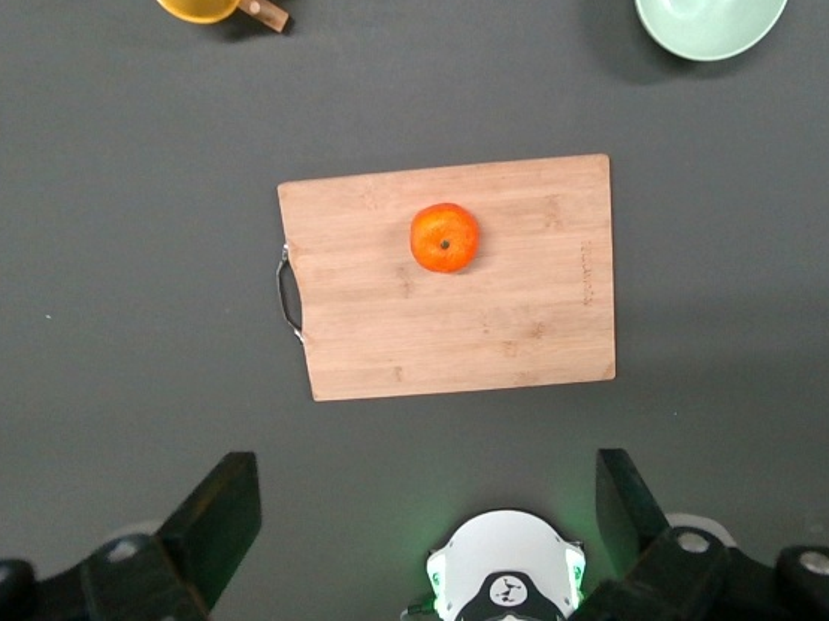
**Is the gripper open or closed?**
Open

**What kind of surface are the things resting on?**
A plain dark grey surface

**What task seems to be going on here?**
Probably picking up or moving a fruit

**Find the true width of the board @ column 445, row 324.**
0.328 m

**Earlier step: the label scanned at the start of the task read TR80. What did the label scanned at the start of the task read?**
The label read TR80.

